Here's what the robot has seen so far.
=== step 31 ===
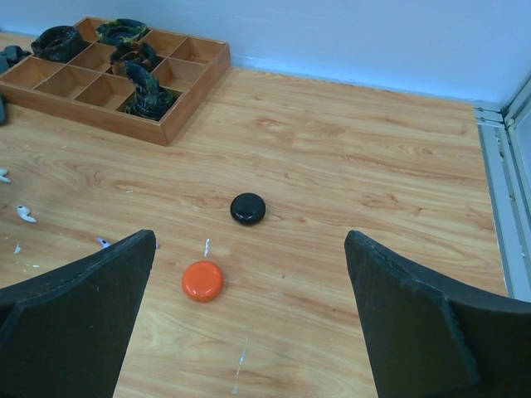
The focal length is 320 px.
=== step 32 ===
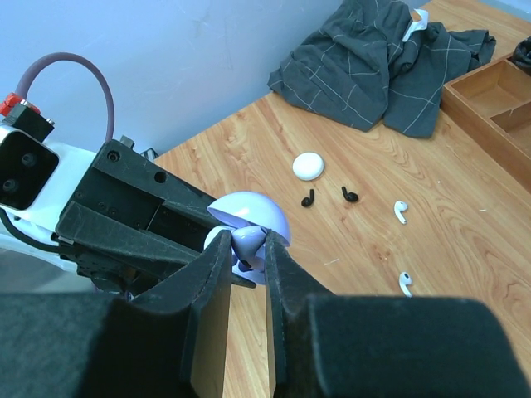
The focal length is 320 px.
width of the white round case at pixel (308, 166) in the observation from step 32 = 2.0 inches
